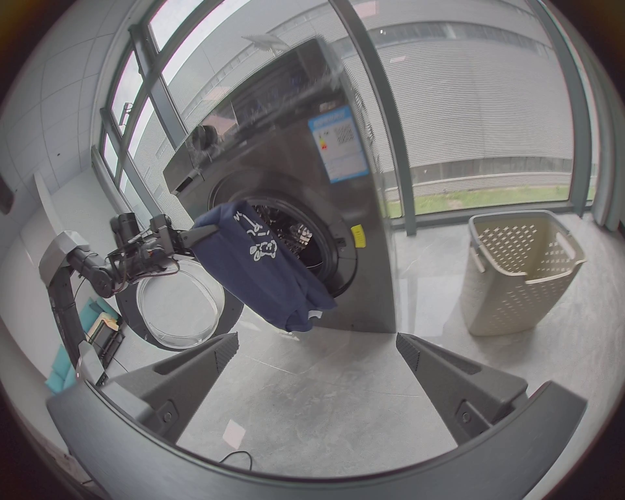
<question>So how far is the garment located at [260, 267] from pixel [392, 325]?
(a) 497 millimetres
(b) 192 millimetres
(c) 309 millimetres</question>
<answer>a</answer>
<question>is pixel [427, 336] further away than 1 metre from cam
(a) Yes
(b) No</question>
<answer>b</answer>
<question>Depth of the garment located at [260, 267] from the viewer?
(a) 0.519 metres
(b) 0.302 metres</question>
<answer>b</answer>
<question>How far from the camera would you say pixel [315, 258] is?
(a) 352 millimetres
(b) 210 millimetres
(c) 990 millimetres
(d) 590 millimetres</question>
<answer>d</answer>
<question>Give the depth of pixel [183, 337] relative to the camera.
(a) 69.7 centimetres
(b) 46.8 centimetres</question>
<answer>b</answer>
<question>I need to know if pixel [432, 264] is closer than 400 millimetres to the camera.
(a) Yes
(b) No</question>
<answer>b</answer>
